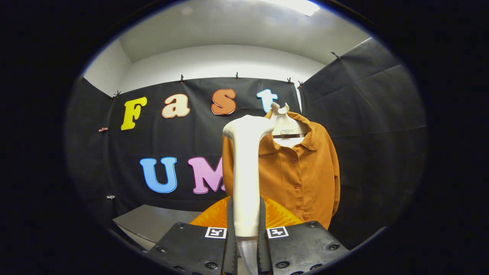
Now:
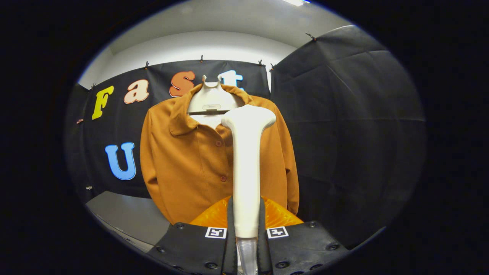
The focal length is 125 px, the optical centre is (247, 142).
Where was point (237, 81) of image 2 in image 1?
[273, 100]
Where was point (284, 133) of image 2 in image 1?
[332, 149]
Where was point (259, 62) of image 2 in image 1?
[288, 79]
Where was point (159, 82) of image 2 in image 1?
[199, 98]
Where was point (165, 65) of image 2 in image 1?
[202, 81]
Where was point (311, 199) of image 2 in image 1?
[342, 204]
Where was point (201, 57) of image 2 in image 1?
[237, 74]
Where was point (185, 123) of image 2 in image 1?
[273, 145]
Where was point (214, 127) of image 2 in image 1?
[292, 148]
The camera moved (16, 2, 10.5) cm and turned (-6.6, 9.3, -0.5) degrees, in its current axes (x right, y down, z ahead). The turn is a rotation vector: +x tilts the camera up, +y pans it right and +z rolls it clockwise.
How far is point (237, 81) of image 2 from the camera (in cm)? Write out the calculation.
Match in image 1: (273, 100)
Lens distortion: too large to triangulate
Estimated depth ≈ 96.6 cm
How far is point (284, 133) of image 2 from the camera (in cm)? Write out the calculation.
Match in image 1: (332, 149)
Lens distortion: too large to triangulate
Estimated depth ≈ 37.5 cm
